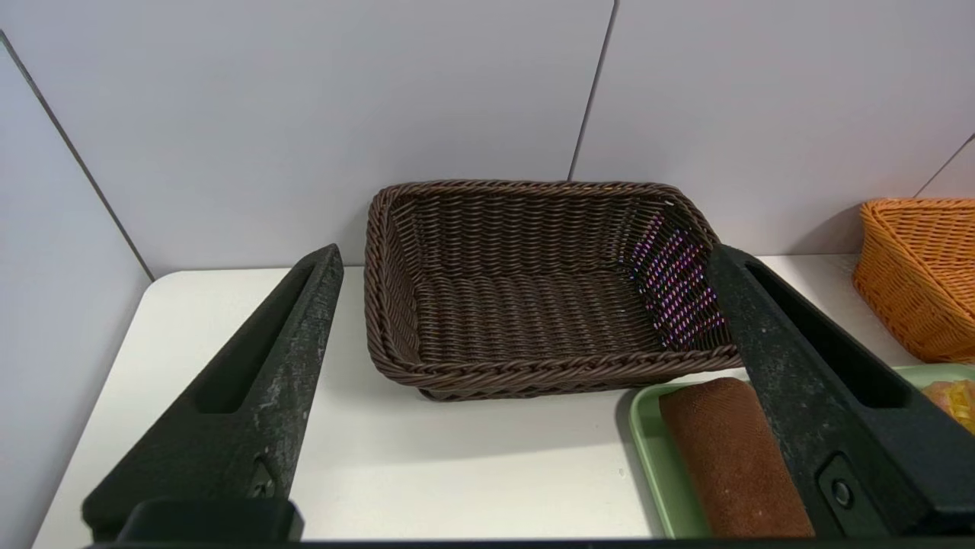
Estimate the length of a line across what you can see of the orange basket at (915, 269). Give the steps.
Real size ≈ 17.3 cm
Edges: (914, 199), (914, 354)
Size in the image = 354 - 199 = 155 px
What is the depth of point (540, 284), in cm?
50.2
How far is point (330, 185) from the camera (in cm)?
43.5
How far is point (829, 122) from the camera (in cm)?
45.3
